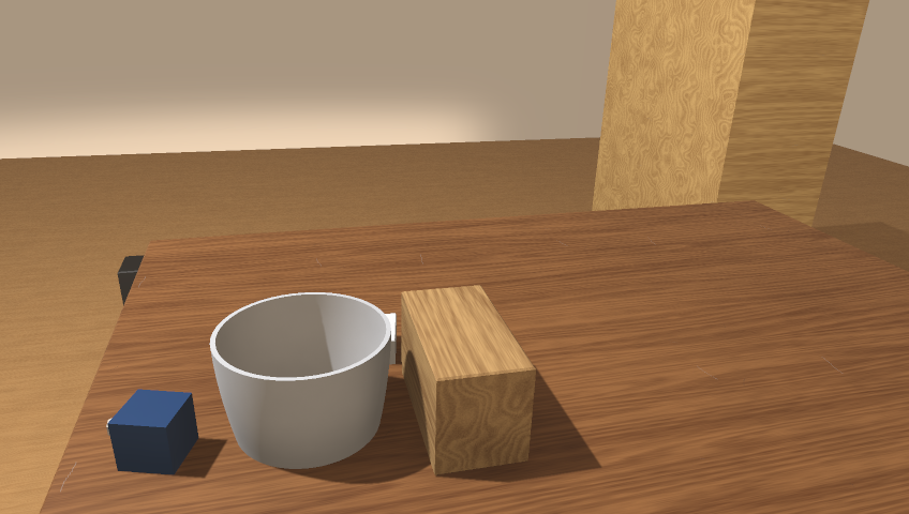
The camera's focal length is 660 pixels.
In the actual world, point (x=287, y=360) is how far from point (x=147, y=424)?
109 mm

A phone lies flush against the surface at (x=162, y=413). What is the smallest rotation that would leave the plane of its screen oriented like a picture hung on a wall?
90 deg

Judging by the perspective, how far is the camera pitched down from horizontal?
23 deg

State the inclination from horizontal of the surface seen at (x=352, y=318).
86 deg

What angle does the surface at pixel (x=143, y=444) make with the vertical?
0 deg

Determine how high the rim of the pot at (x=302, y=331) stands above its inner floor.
63 mm

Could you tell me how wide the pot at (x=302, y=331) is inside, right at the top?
102 mm

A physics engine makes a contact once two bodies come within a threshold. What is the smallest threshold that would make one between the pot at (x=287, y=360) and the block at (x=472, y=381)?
15 mm

